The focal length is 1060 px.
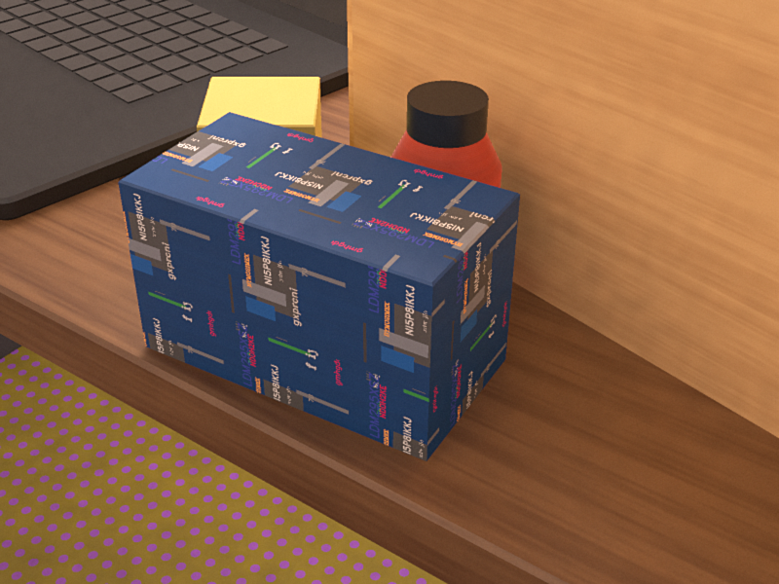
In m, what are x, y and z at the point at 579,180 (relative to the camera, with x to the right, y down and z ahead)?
(0.072, -0.042, 0.399)

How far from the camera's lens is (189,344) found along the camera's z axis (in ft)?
1.305

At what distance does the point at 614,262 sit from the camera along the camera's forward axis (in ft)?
1.318

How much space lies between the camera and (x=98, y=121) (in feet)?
1.793

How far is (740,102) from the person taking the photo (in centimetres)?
33.3

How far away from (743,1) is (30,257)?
1.021 feet

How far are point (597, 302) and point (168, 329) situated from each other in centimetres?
16.7

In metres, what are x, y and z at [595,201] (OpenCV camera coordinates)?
(0.077, -0.034, 0.397)

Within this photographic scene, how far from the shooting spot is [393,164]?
38.0cm

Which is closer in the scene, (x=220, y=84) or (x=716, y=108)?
(x=716, y=108)

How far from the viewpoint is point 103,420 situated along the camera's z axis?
1601mm

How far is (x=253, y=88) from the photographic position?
0.488m

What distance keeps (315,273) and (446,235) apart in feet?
0.146

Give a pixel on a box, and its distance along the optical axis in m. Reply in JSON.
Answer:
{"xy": [324, 275], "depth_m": 0.341}

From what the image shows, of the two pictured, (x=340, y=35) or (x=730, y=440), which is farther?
(x=340, y=35)

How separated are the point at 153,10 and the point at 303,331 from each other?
38.5 cm

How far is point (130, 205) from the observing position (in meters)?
0.373

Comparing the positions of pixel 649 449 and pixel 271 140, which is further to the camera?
pixel 271 140
